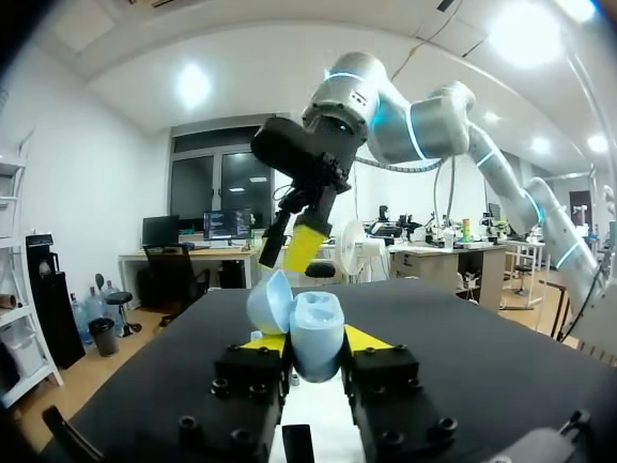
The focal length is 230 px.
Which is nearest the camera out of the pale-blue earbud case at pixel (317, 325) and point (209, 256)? pale-blue earbud case at pixel (317, 325)
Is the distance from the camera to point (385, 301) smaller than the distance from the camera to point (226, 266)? Yes
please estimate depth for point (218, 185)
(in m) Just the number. 2.82
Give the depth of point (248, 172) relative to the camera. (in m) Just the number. 2.85
